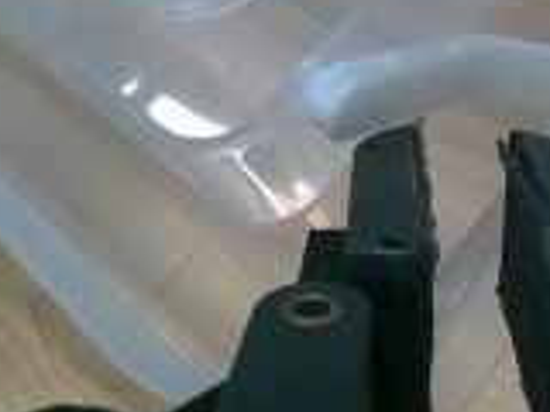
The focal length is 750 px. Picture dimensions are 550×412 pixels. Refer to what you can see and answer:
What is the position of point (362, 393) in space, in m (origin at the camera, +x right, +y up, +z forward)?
(0.007, -0.015, 0.063)

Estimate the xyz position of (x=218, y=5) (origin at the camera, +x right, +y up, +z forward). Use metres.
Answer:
(-0.020, 0.073, 0.274)

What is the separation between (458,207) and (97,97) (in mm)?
132

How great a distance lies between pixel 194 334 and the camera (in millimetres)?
222

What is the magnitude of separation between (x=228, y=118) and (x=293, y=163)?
3.0cm

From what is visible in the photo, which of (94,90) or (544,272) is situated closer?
(544,272)

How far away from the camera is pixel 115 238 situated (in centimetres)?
24.3

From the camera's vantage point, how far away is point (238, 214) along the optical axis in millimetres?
233

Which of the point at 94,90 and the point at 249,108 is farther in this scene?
the point at 94,90

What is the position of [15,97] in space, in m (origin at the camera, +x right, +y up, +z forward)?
(-0.090, 0.039, 0.281)

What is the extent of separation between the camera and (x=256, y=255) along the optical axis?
0.743 ft

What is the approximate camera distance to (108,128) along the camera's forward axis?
0.263 metres

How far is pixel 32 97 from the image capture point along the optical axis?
279mm

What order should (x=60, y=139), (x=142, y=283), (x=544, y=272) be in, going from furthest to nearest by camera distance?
(x=60, y=139), (x=142, y=283), (x=544, y=272)

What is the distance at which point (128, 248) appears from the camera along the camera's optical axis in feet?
0.788

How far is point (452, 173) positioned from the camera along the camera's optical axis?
219mm

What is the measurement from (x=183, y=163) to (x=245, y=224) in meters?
0.035

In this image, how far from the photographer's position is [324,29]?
0.257 m

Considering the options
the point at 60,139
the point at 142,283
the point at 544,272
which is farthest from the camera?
the point at 60,139

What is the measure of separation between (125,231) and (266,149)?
0.050 metres

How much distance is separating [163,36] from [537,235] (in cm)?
21.3

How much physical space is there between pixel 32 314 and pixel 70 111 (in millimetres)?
71
